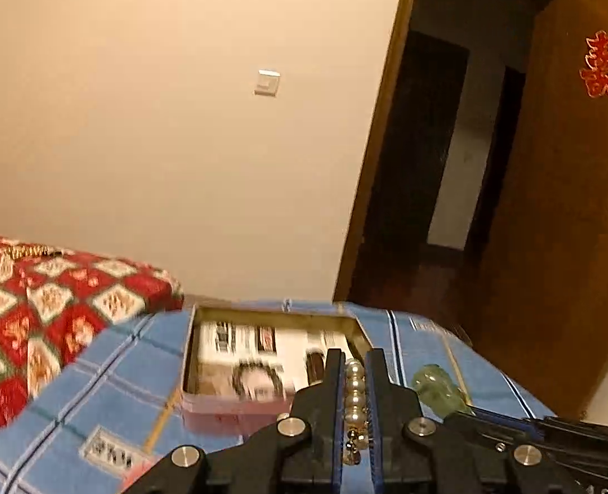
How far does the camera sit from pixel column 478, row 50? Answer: 258.0 cm
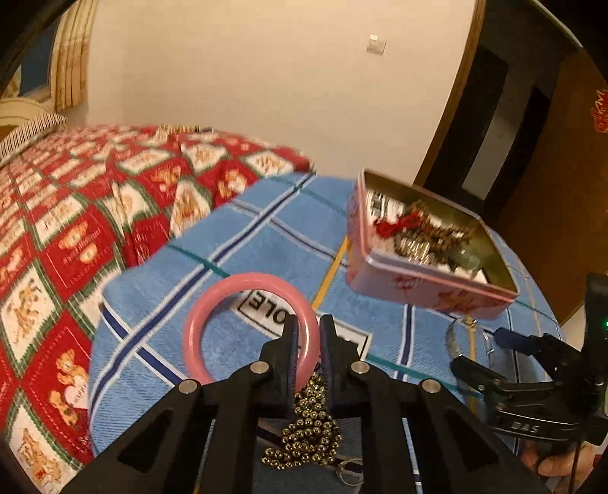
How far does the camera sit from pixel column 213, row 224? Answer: 19.2 cm
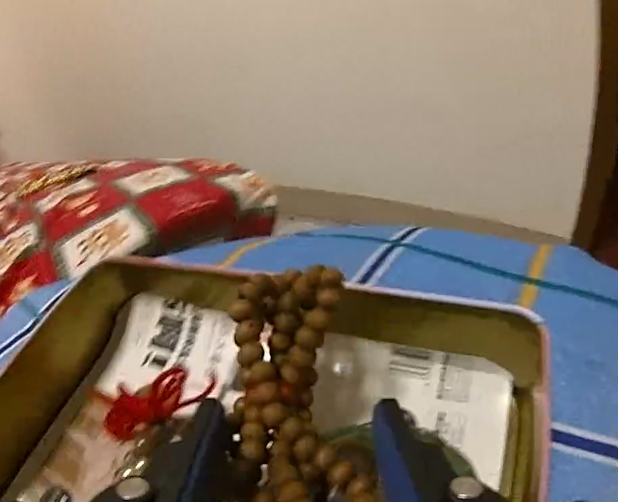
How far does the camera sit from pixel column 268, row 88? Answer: 127.5 cm
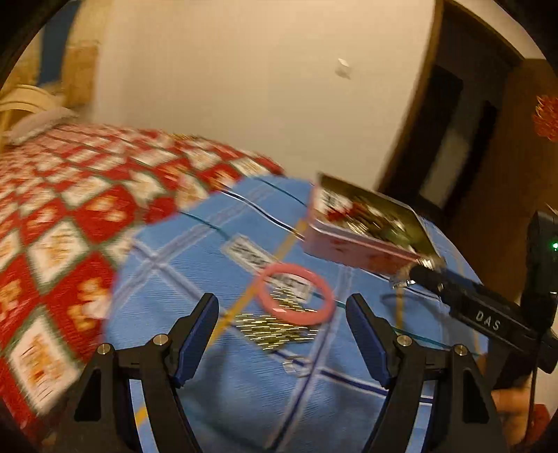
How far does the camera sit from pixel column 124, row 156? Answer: 34.9 cm
